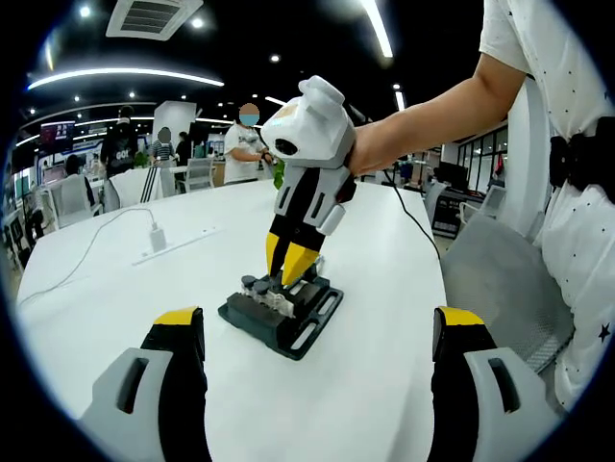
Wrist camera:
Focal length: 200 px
Operator: Depth of the point at (185, 129) from the viewer? (in centimetres)
Robot: 464 cm
Operator: Please tell me the depth of the point at (363, 194) as seen from the camera. (in centimetres)
Robot: 129 cm
Operator: Q: distance between the point at (473, 172) and the point at (270, 221)? (in centimetres)
Robot: 609 cm
Operator: Which is further off, the point at (405, 225) or the point at (473, 172)?
Robot: The point at (473, 172)
Operator: Which of these is closer to the viewer: the point at (270, 221) or the point at (372, 137)?
Robot: The point at (372, 137)
Operator: Guess how far the point at (229, 152) is from the lens. (in centimetres)
Robot: 155 cm
Operator: Estimate the true distance between the point at (363, 194) and the point at (229, 152). (in centimetres)
Robot: 115 cm
